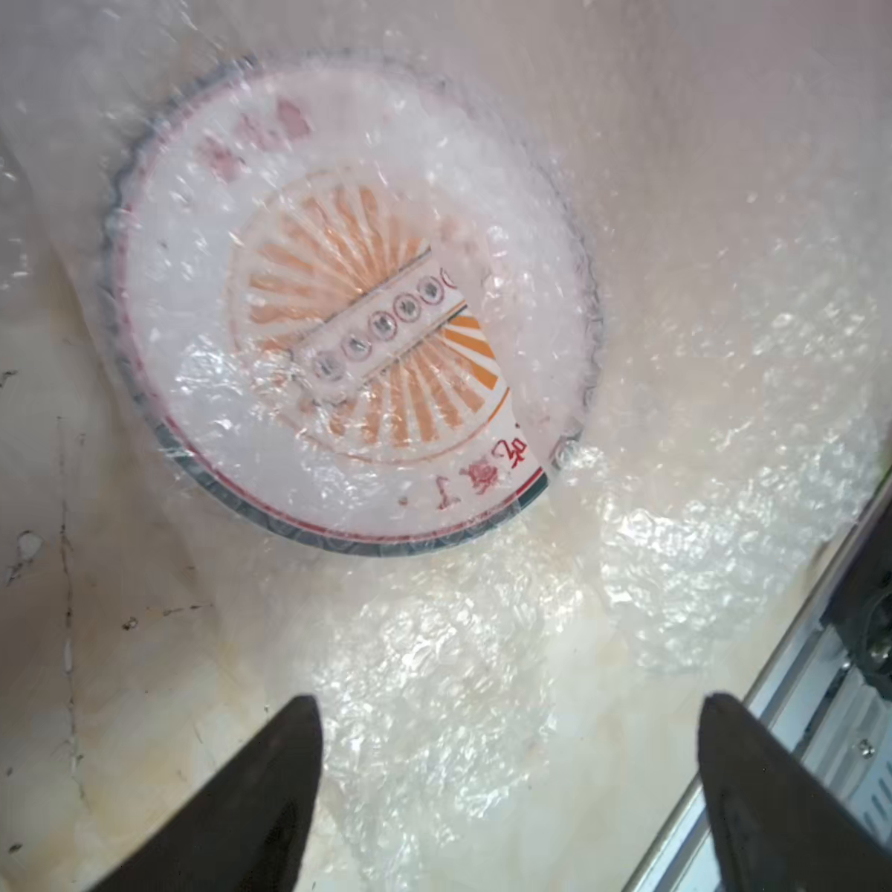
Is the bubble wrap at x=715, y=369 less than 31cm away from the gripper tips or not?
Yes
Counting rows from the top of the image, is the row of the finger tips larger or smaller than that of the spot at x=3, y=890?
Smaller
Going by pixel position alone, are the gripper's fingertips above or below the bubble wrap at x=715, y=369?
Below
